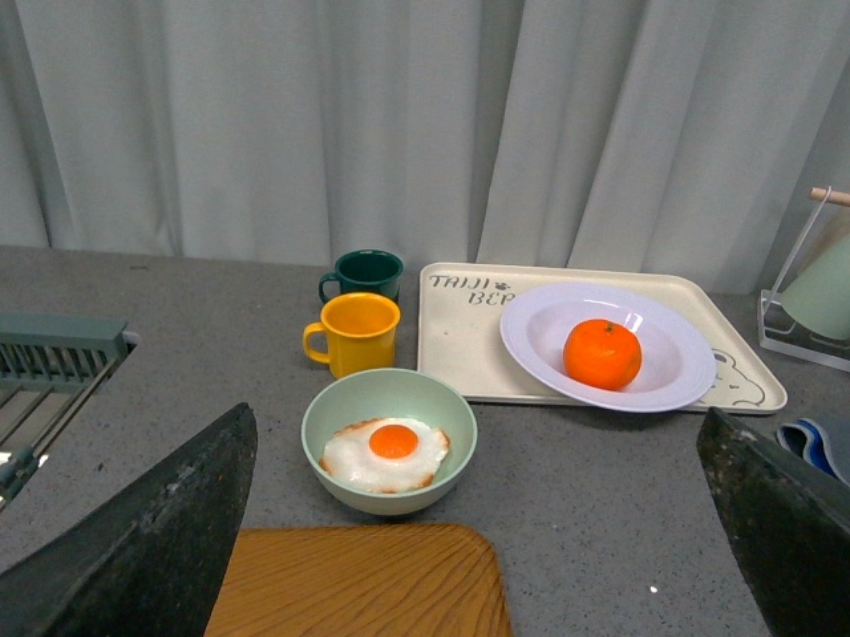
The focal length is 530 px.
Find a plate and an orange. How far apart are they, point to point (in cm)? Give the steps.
Plate: pixel (678, 372), depth ≈ 55.3 cm
Orange: pixel (603, 357), depth ≈ 50.8 cm
Offset in the image plane ≈ 9.5 cm
Depth offset = 55.3 - 50.8 = 4.5 cm
Distance = √(offset in the image plane² + depth offset²) = √(9.5² + 4.5²) = 10.5 cm
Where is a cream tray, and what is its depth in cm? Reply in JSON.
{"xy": [465, 297], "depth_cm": 67.8}
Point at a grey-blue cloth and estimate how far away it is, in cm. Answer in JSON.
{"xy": [818, 441], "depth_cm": 46.8}
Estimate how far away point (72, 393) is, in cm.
58.3
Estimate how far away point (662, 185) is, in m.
0.65
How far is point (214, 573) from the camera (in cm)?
8.4
